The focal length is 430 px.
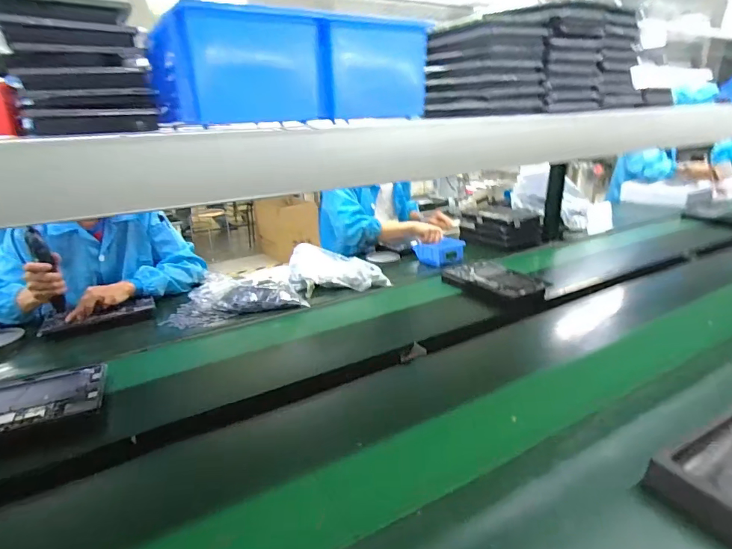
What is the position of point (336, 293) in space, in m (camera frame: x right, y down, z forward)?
(-0.084, 0.054, 1.209)

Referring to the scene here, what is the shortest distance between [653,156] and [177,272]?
89.41 inches

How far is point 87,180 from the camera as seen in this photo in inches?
34.63

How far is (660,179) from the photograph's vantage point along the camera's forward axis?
226.0 centimetres

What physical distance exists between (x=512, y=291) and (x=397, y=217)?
29.85 inches

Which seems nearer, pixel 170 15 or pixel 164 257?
pixel 170 15

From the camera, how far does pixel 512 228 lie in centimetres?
150.1

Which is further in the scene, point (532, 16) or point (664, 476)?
point (532, 16)

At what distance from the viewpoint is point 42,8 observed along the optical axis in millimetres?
524

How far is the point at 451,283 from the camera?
1.281 meters

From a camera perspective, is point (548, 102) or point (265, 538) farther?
point (548, 102)

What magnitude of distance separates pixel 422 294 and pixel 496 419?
61.8 cm

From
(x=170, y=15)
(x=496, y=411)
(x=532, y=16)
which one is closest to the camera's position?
(x=170, y=15)

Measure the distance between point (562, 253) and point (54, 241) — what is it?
160.8 cm

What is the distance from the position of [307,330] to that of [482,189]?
1290mm

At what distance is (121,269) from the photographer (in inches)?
44.92

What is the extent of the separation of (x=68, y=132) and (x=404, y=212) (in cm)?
139.8

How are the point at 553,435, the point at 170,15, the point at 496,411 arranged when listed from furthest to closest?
the point at 496,411 > the point at 553,435 > the point at 170,15

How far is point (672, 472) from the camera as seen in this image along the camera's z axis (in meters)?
0.583

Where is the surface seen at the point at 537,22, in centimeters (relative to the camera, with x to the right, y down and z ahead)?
(34.4, -50.8, 90.5)

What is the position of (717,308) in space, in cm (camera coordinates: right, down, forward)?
(77.7, 7.6, 102.9)

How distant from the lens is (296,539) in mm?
507

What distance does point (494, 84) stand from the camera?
3.010ft
